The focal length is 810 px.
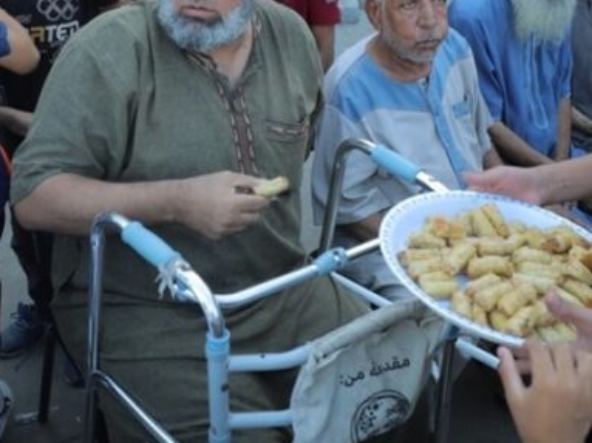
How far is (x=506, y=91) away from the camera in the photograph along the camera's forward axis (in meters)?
3.71

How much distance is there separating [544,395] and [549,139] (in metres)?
2.54

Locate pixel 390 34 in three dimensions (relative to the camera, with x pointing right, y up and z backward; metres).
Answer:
(0.35, 0.70, -2.97)

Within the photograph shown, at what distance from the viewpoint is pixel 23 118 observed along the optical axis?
10.1 ft

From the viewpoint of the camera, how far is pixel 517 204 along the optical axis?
2370 mm

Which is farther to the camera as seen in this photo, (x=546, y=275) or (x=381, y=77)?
(x=381, y=77)

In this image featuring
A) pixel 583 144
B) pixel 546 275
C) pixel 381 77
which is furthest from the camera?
pixel 583 144

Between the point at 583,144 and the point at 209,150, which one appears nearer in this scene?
the point at 209,150

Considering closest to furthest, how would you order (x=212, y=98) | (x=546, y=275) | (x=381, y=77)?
(x=546, y=275), (x=212, y=98), (x=381, y=77)

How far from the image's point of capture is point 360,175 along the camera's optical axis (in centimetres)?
299

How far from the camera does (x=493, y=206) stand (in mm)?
2309

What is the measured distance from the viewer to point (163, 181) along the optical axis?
89.6 inches

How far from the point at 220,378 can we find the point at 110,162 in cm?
80

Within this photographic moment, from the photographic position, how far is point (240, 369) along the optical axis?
1.99 m

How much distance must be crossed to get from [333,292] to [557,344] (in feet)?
4.35

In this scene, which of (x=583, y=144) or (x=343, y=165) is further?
(x=583, y=144)

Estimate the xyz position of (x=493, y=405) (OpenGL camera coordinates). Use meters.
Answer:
(0.85, -0.79, -3.71)

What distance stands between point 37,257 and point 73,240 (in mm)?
915

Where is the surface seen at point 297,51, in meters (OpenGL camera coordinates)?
(0.00, 0.58, -2.71)

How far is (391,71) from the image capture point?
120 inches

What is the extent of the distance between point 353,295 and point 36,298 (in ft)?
4.93

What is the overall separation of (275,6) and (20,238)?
60.7 inches

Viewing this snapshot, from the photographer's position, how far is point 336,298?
279 centimetres
